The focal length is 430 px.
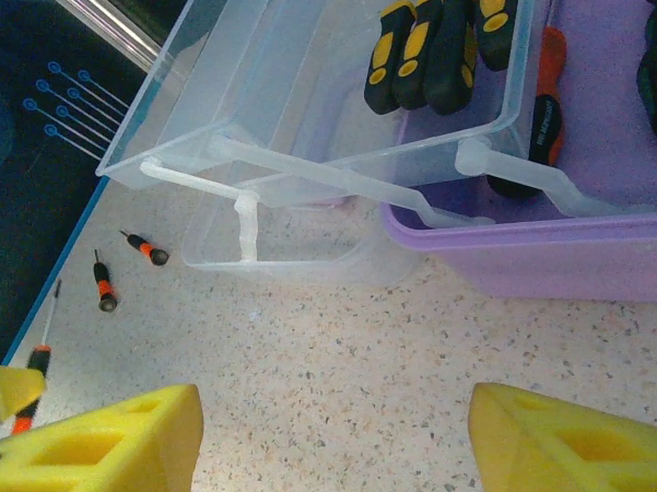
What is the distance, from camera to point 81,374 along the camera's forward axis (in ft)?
1.39

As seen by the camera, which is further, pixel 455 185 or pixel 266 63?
pixel 455 185

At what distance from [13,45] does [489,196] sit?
2.417 ft

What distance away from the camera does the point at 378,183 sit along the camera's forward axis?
151mm

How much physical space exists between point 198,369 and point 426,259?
7.35 inches

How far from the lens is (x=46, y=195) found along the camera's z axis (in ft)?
2.18

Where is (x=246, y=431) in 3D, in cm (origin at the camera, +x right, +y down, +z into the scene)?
(-4.9, 11.1, 25.5)

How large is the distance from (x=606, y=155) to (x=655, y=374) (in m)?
0.10

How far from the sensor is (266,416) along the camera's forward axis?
0.25 meters

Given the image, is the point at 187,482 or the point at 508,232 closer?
the point at 187,482

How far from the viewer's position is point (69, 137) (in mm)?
685

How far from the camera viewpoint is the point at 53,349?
49.8cm

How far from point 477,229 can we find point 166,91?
203 millimetres

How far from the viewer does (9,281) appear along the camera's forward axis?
2.069ft

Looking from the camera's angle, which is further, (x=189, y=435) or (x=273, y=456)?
(x=273, y=456)

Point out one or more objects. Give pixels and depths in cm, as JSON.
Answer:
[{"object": "open translucent purple plastic case", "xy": [546, 248], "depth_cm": 12.9}]

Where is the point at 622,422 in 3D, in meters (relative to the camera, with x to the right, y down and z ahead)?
(0.049, 0.029, 0.070)

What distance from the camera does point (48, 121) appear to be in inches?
26.09
